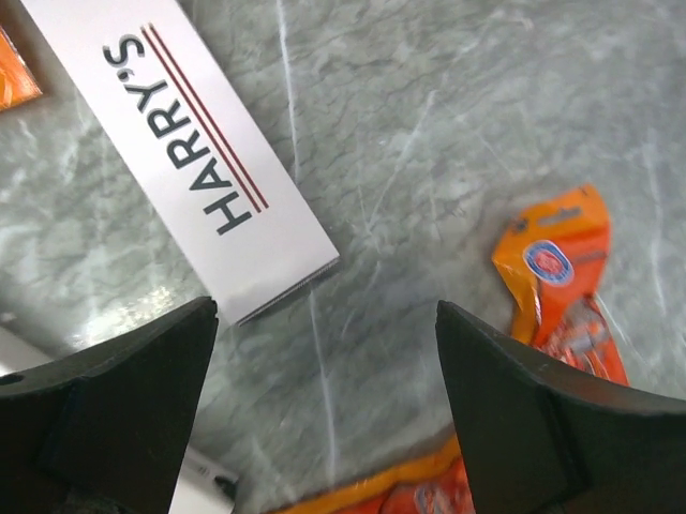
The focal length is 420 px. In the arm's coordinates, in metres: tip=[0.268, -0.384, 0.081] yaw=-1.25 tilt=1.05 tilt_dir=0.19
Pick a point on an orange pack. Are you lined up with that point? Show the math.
Orange pack: at (17, 85)
Spot straight below the gripper: (300, 314)
Offset right in the picture ≈ -0.134 m
Offset up in the picture ≈ 0.099 m
Picture right, in the arm's axes = (cos(yaw), sin(yaw)) = (cos(-1.25), sin(-1.25)) = (0.315, -0.949)
Picture up, in the arm's axes = (-sin(yaw), cos(yaw)) = (0.949, 0.315)
Move = offset right · picture right + offset up · picture up = -0.134 · (0.315, -0.949) + 0.099 · (0.949, 0.315) = (0.052, 0.158) m
New position = tip + move = (0.268, -0.384) + (0.052, 0.158) = (0.320, -0.226) m
Distance to move = √(0.052² + 0.158²) = 0.166 m
Lined up (within 0.02 m)? 0.166 ≥ 0.02, so no
